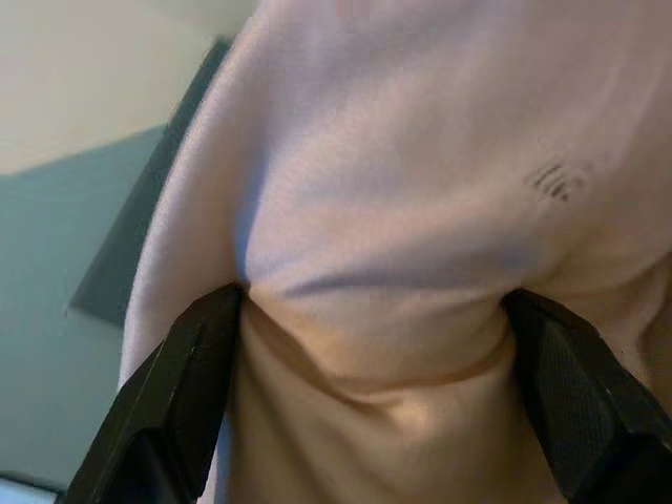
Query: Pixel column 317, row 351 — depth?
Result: approximately 8.7 cm
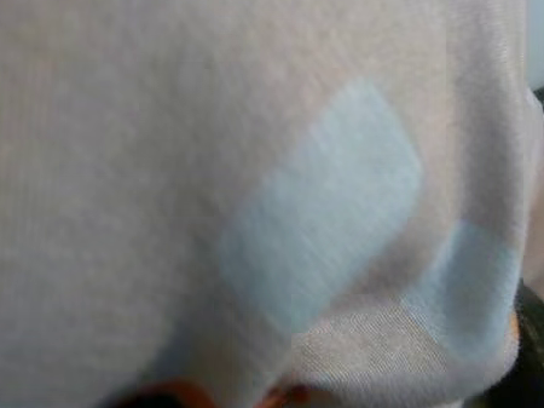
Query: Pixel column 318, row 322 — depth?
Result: approximately 6.2 cm
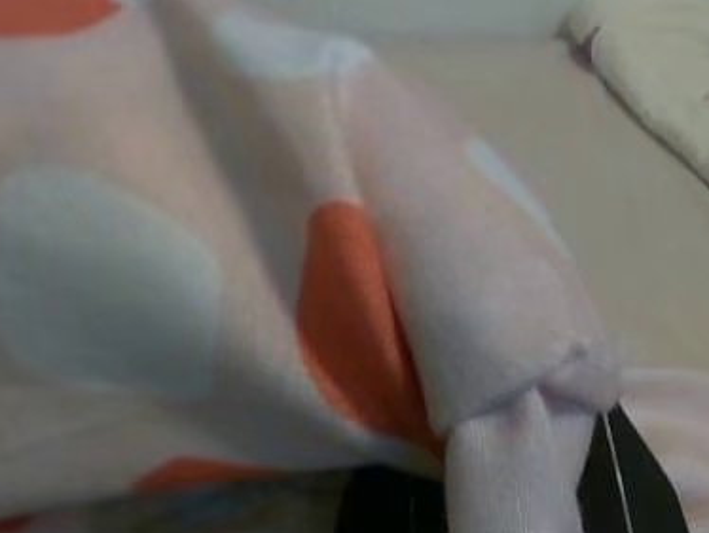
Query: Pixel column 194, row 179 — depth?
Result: approximately 7.3 cm
